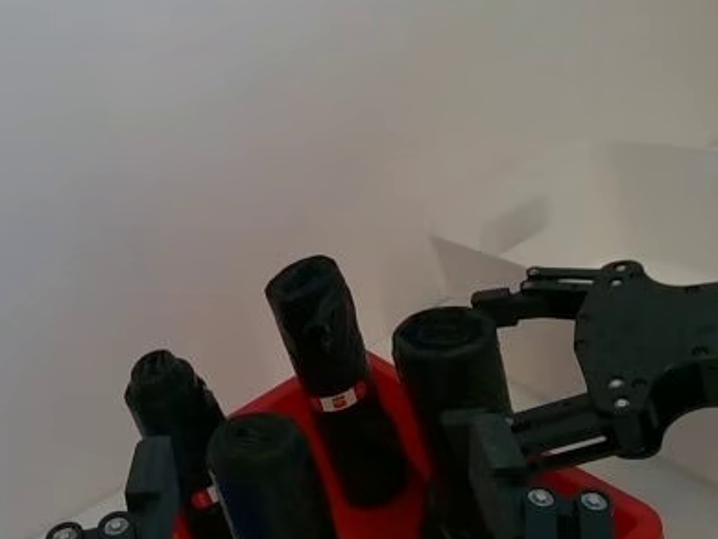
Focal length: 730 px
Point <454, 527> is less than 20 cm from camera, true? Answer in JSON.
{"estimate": false}
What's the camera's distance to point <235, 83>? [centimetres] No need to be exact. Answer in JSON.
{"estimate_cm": 51}
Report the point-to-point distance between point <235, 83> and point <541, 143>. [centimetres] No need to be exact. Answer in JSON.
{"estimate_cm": 32}
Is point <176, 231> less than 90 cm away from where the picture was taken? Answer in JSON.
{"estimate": true}
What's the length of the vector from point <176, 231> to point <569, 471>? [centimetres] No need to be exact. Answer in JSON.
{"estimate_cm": 30}
